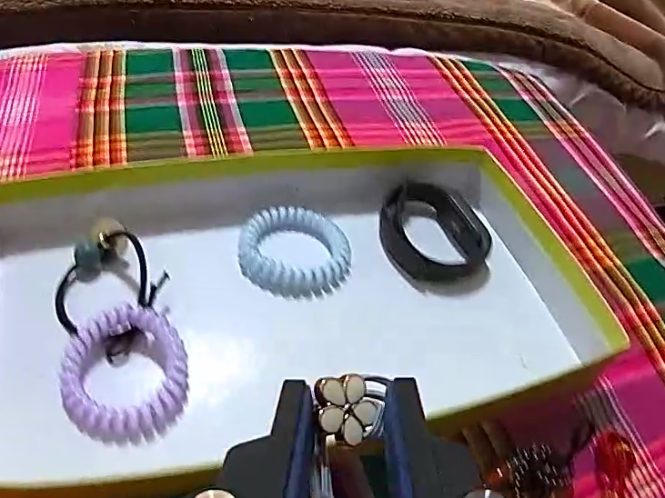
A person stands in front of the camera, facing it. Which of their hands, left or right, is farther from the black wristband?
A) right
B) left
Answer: A
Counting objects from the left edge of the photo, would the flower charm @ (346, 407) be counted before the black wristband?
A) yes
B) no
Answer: A
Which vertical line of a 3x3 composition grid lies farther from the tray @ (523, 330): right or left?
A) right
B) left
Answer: B
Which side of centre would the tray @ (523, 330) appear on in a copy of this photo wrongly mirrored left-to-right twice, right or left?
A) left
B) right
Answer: B
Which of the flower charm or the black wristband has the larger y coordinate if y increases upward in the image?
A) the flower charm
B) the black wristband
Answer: B
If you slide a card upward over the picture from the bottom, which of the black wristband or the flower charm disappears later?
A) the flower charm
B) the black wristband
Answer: B
